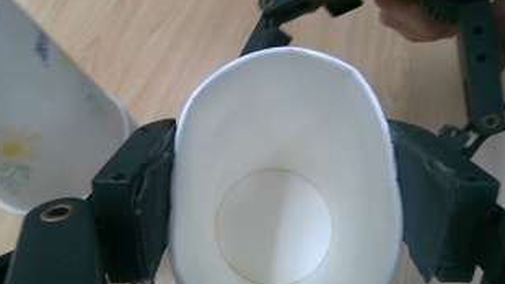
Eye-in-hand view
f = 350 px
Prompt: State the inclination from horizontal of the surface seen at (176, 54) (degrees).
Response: 0

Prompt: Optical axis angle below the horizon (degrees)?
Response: 62

